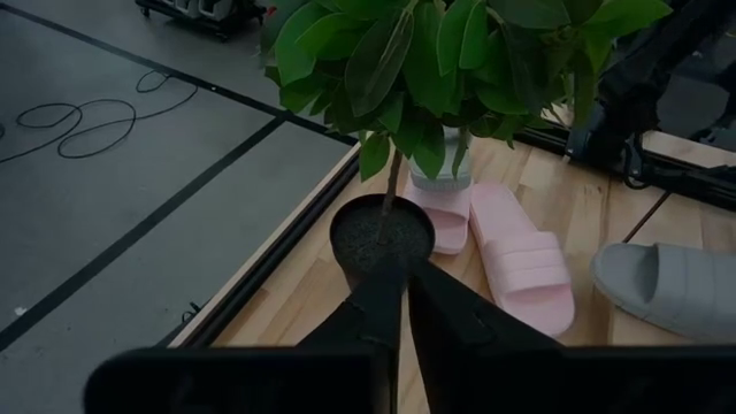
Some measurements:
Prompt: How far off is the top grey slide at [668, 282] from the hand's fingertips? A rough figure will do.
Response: Roughly 0.43 m.

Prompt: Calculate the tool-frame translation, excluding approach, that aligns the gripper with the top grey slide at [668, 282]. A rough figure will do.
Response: 0.31 m right, then 0.15 m down.

